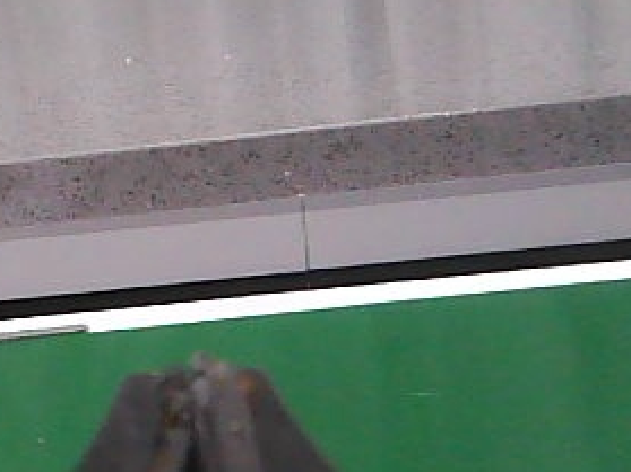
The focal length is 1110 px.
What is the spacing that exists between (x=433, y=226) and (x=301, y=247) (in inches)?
2.91

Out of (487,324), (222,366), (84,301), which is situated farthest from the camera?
(84,301)

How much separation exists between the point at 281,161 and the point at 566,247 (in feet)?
0.56

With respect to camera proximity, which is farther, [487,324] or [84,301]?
[84,301]

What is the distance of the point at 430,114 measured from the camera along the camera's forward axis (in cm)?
60.3

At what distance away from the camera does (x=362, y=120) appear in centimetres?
60.1

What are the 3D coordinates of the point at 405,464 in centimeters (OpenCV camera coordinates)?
(2.7, 7.1, 35.4)

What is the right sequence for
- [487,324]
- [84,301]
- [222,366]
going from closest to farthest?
[222,366], [487,324], [84,301]

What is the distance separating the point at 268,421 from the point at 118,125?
0.55m

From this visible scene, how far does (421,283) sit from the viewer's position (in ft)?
2.09

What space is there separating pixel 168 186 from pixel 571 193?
8.67 inches

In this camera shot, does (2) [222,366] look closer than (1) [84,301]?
Yes

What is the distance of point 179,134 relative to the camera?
0.61 meters

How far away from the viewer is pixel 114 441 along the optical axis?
3.98 inches

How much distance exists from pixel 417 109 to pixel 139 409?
0.52 m

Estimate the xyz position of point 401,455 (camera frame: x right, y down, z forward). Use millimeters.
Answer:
(27, 69, 359)

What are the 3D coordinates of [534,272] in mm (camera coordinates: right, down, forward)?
(120, 20, 637)

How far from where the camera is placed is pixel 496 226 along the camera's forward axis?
0.64 m

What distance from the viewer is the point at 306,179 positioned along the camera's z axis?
609 millimetres

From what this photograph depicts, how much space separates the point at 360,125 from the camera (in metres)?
0.60

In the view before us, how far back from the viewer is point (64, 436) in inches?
15.15

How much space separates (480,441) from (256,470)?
0.28 metres
